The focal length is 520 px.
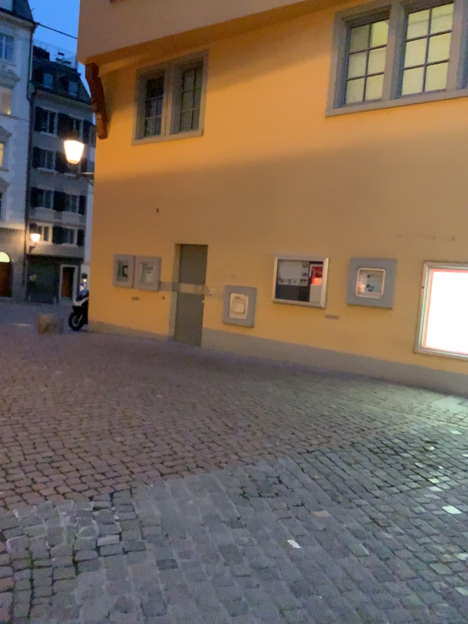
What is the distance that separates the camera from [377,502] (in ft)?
10.9

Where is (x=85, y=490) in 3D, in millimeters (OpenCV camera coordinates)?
(-905, 1132, 3193)

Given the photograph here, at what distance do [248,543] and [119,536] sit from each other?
2.19 ft

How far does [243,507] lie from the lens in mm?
3121

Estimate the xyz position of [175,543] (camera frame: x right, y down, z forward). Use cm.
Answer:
(-29, 121, 265)

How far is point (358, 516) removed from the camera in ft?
10.2

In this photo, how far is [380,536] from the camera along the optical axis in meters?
2.87

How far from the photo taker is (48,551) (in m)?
2.50

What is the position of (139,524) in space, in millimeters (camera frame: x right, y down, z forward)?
(-509, 1184, 2820)

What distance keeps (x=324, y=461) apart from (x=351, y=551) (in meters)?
1.35

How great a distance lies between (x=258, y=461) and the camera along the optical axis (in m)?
3.94

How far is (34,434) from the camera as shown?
4090 millimetres

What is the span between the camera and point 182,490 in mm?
3295

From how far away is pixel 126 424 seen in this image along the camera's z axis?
4570 mm
